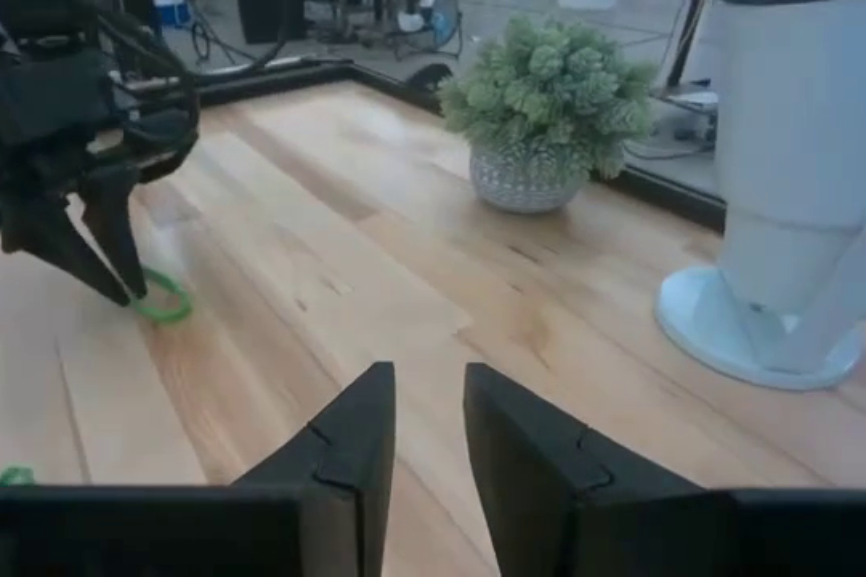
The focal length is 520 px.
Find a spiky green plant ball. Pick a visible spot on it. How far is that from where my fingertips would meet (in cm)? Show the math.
Where the fingertips would meet: pixel (433, 381), depth ≈ 10.9 cm
Spiky green plant ball: pixel (549, 96), depth ≈ 34.4 cm
Ahead = object depth − fingertip depth = 34.4 − 10.9 = 23.5 cm
Right of the fingertips ≈ 10.0 cm
Down from the fingertips ≈ -14.8 cm
Total distance = √(ahead² + right² + down²) = √(23.5² + 10.0² + (-14.8)²) = 29.5 cm
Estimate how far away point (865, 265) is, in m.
0.221
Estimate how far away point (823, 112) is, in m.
0.203
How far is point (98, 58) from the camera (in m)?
0.282
